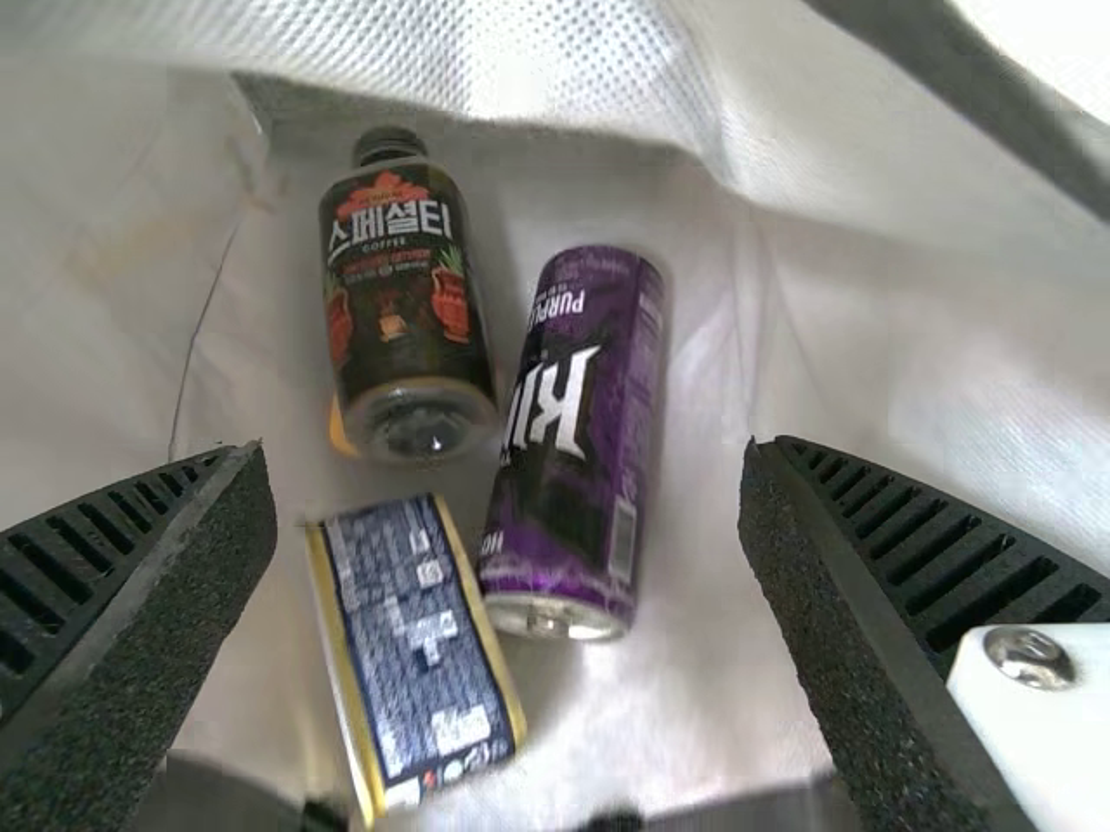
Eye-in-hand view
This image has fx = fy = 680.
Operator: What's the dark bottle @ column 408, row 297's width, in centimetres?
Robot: 5.9 cm
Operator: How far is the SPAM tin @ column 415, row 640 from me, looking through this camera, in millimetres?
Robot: 209 mm
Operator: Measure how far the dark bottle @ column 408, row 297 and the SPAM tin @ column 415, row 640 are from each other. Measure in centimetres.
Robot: 12.8 cm
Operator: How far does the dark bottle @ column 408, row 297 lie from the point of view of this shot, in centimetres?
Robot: 26.3 cm
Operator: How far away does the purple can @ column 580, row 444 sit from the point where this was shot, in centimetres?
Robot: 23.8 cm
